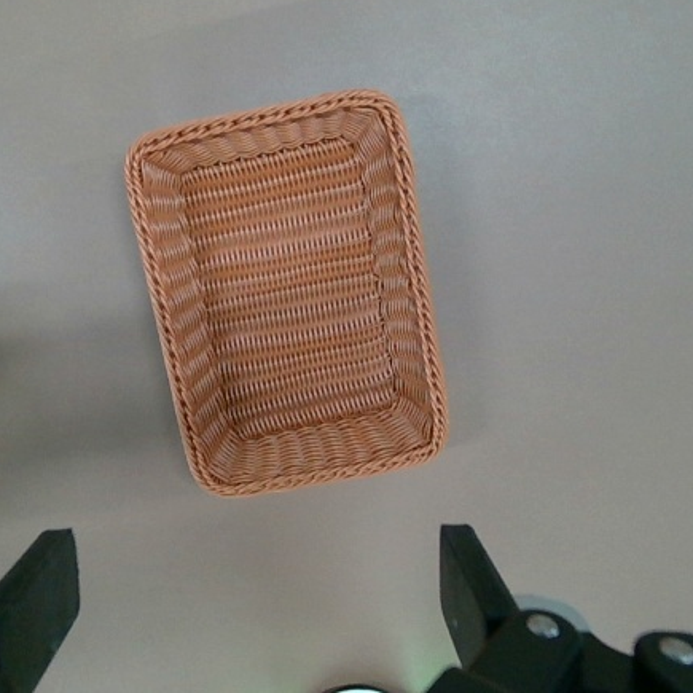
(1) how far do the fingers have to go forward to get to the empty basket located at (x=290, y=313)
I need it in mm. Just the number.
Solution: 448
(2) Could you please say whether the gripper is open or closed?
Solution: It's open.
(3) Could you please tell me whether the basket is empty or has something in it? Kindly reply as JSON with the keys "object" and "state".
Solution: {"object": "basket", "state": "empty"}
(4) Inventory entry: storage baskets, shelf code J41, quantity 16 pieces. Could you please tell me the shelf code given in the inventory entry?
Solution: The shelf code is J41.
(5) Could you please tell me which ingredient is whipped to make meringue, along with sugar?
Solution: Egg whites.
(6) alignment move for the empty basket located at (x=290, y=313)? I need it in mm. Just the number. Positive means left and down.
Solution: [-6, -8]
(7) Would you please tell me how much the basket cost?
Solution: Sorry, the photo can't show that.
